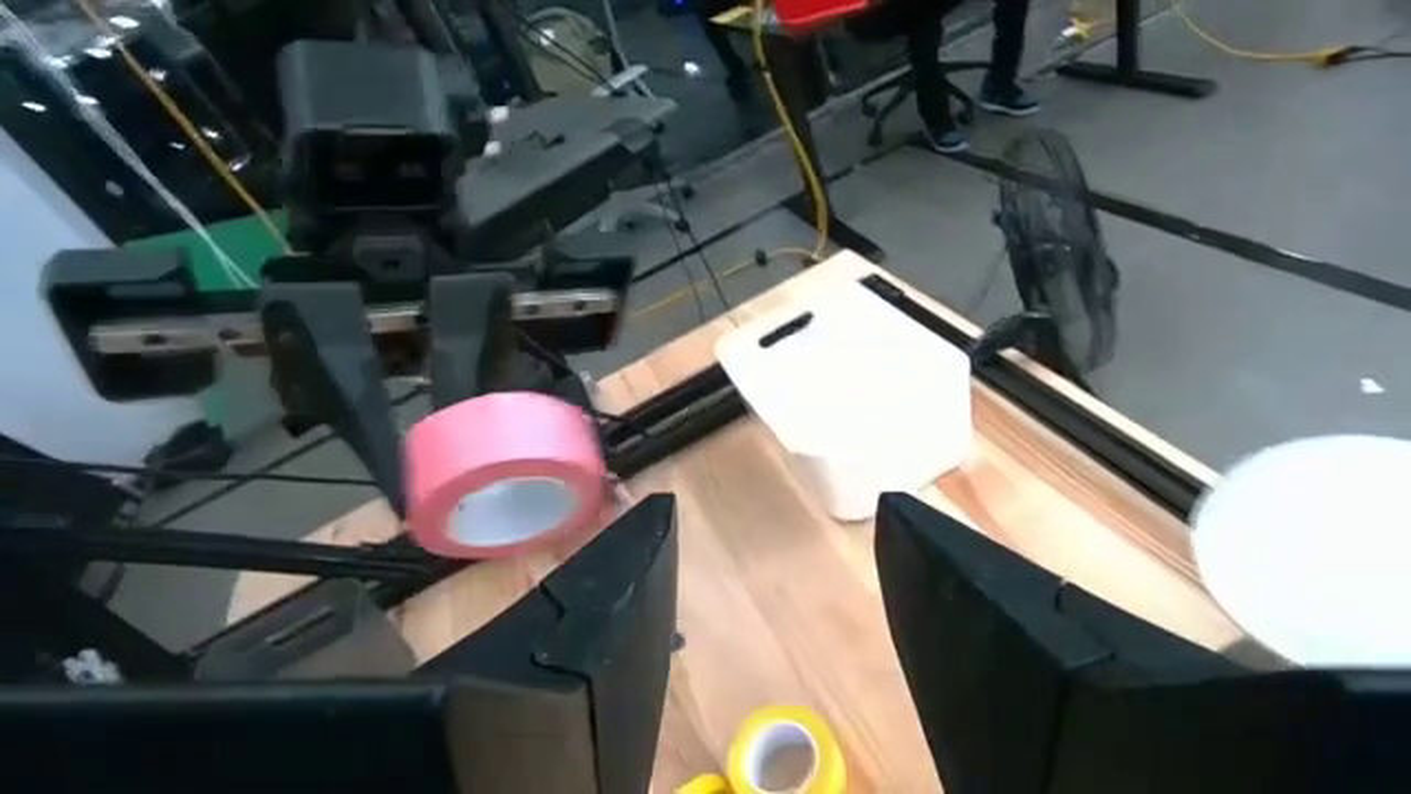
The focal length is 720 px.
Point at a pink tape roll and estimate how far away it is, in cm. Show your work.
Position in the image: (508, 470)
Edges: (406, 480), (604, 468)
Size in the image = sqrt((604 - 406)^2 + (480 - 468)^2) = 198 px
Physical size: about 5.6 cm
Depth = focal length * physical size / size in the image = 720 * 5.6 / 198 = 20.4 cm
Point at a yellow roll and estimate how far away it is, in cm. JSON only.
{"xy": [785, 753], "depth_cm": 40.4}
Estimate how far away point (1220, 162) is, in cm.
216.1
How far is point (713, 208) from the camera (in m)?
3.191
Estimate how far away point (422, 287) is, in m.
0.254
